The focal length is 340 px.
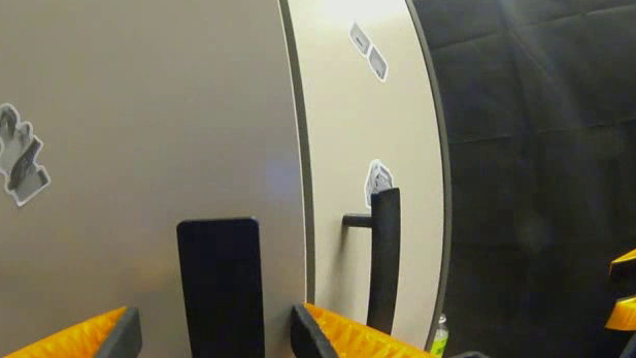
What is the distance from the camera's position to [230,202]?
136 mm

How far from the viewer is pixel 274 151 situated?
0.142m

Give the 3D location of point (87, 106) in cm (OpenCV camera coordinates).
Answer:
(-10.4, -3.8, 12.0)

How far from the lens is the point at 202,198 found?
0.132 m

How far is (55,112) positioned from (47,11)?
7.3cm

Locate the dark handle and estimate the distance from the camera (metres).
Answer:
(224,325), 0.134 metres

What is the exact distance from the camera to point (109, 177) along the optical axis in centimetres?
12.3

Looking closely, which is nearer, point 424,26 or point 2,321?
point 2,321

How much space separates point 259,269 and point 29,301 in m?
0.126

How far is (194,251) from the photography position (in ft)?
0.431

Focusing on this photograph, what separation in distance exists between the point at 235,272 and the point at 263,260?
0.014 meters

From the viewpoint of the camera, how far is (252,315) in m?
0.137

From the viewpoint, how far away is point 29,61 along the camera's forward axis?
11.1 cm

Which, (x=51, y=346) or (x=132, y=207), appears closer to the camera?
(x=51, y=346)

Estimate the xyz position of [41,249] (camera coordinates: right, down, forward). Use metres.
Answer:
(-0.130, 0.043, 0.115)

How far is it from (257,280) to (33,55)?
0.572ft

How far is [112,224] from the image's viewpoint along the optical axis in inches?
4.85

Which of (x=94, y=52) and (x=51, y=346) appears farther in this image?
(x=94, y=52)
